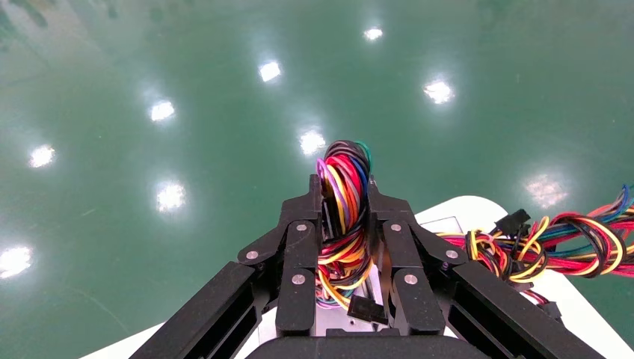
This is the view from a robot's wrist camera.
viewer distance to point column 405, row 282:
87 mm
